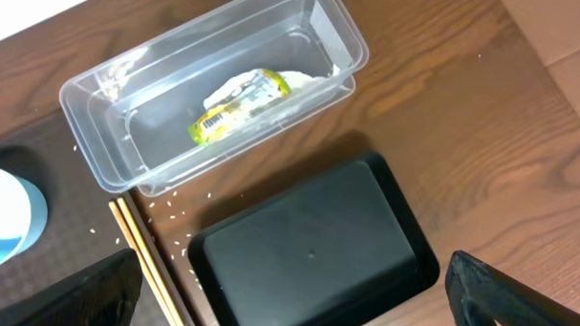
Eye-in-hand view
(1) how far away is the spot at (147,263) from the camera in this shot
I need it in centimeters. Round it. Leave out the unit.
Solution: 39
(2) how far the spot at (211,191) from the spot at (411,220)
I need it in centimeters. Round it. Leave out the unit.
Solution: 26
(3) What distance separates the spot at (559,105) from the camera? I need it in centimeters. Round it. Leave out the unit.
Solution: 45
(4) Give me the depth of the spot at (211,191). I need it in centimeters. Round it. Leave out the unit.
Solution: 41
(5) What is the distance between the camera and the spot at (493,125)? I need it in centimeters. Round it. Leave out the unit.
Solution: 44
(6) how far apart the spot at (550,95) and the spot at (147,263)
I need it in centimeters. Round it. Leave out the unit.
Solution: 61
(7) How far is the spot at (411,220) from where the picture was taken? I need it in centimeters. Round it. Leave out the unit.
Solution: 40
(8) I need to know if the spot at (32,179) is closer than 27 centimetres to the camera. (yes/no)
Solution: no
